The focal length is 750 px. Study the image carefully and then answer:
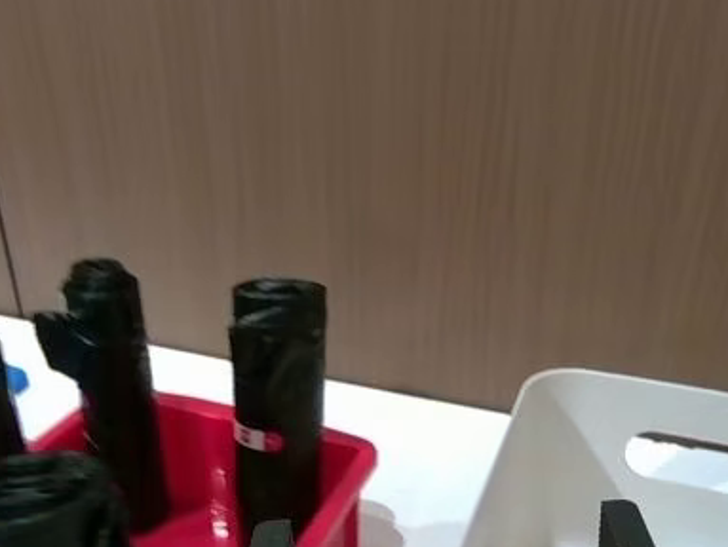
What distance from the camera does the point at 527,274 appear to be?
0.517 meters

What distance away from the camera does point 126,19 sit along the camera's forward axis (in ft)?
1.822

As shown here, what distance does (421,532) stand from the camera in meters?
0.445

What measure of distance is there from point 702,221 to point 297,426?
0.285m

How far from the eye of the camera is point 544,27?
453 millimetres

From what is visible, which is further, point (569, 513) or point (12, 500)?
point (569, 513)

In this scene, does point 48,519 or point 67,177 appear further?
point 67,177

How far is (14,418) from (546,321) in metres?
0.341

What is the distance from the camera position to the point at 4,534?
0.220 m

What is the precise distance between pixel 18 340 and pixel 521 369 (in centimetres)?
43.4

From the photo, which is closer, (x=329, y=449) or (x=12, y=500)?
(x=12, y=500)

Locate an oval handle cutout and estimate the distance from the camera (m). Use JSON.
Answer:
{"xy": [702, 466], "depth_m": 0.491}

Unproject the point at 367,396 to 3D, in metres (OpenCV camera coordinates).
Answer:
(0.004, 0.097, 0.592)

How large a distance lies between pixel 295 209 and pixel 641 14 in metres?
0.272

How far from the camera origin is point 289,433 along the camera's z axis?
374 mm

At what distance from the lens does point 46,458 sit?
251 millimetres

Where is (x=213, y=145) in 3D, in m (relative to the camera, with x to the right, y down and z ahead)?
(-0.110, -0.094, 0.568)

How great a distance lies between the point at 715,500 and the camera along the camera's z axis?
38.4 centimetres
